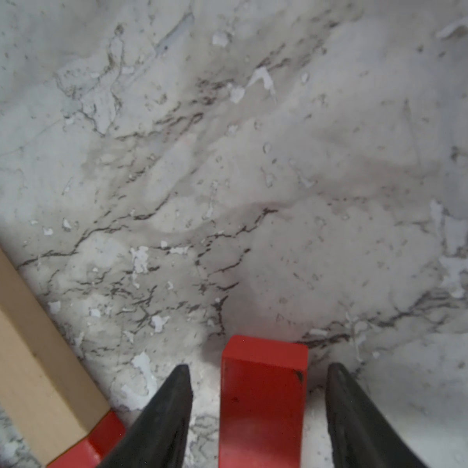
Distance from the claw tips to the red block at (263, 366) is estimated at 1.4 centimetres.
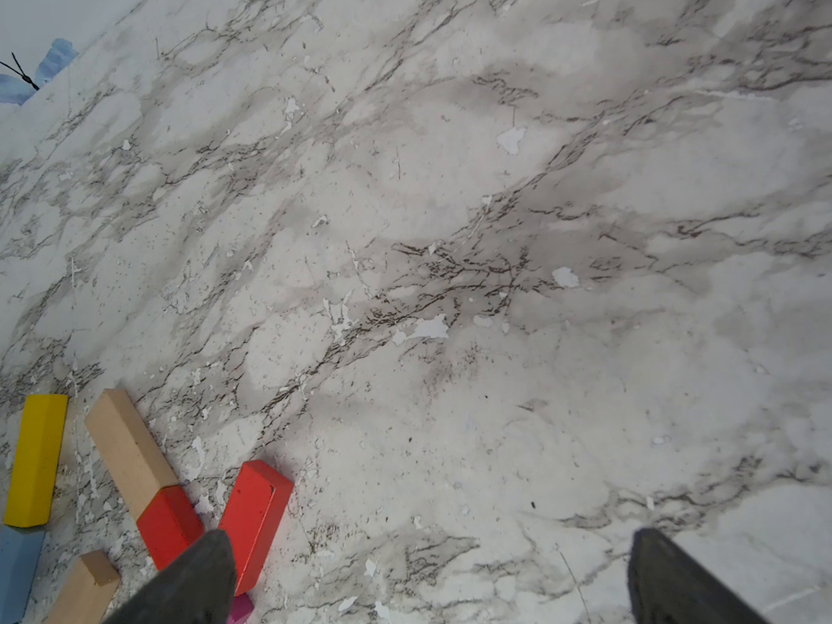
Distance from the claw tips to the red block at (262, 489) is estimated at 16.3 centimetres.
